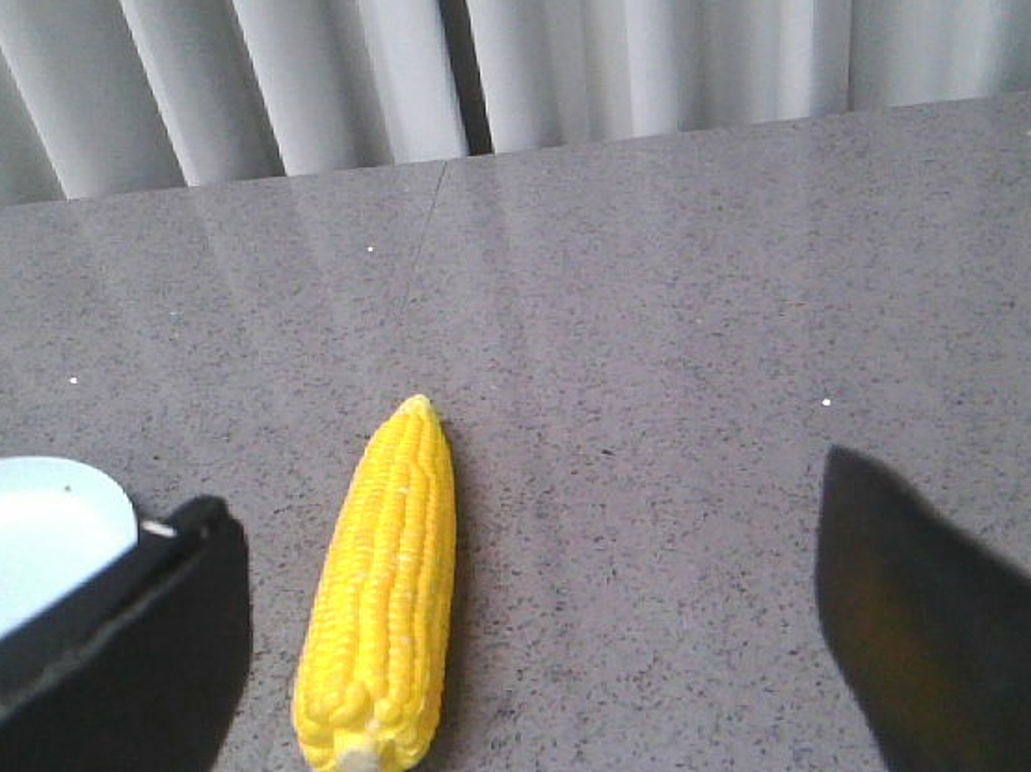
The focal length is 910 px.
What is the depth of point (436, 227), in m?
0.645
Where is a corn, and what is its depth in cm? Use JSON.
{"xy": [384, 596], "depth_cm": 31.5}
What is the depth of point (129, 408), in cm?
51.7
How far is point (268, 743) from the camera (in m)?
0.331
